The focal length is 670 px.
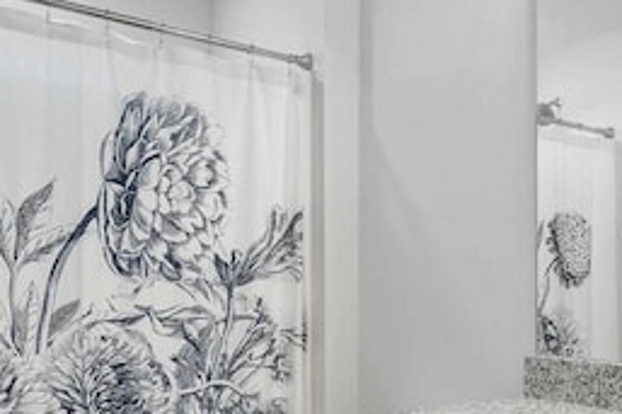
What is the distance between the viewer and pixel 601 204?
1.45 m

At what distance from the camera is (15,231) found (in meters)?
1.78

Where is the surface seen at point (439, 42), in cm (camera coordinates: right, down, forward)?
(37, -45, 191)

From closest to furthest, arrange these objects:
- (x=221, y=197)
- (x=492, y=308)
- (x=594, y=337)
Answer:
(x=594, y=337)
(x=492, y=308)
(x=221, y=197)

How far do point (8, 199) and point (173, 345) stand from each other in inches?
21.8

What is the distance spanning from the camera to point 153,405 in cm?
185

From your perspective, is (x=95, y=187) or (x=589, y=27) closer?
(x=589, y=27)

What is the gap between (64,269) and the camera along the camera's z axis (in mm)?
1810

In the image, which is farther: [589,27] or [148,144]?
[148,144]

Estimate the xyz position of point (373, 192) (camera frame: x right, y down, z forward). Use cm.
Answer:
(21, -4, 213)

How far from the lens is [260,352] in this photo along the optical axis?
202 cm

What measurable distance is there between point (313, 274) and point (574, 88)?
1025 mm

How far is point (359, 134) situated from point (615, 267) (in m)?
1.02

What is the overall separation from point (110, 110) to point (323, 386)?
1.03 metres

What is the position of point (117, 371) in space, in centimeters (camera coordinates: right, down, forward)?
(-51, 45, 182)

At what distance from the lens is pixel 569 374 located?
144 cm

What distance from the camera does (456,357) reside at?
1.77 m

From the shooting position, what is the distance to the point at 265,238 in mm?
2083

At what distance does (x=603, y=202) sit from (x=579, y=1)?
1.53ft

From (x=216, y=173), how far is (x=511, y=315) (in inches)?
37.4

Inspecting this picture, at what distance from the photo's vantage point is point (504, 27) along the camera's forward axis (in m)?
1.72

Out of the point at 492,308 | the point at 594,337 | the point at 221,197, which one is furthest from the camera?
the point at 221,197

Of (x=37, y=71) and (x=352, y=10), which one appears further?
(x=352, y=10)
